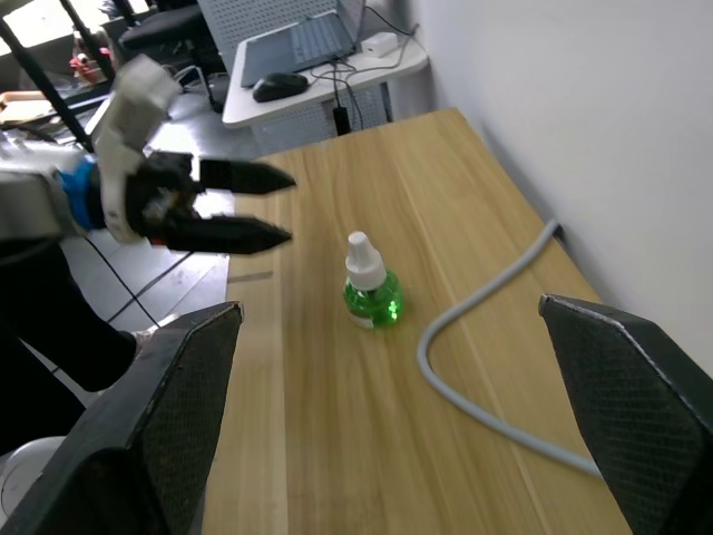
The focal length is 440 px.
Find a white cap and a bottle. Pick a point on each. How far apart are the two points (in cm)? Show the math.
White cap: pixel (364, 264), depth ≈ 31.8 cm
Bottle: pixel (372, 289), depth ≈ 32.8 cm
Difference across the image ≈ 1.9 cm
Depth difference = 32.8 - 31.8 = 1.0 cm
Total distance = sqrt(difference across the image^2 + depth difference^2) = sqrt(1.9^2 + 1.0^2) = 2.1 cm
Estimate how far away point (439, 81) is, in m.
0.81
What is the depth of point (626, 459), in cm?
7.3
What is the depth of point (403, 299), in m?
0.36
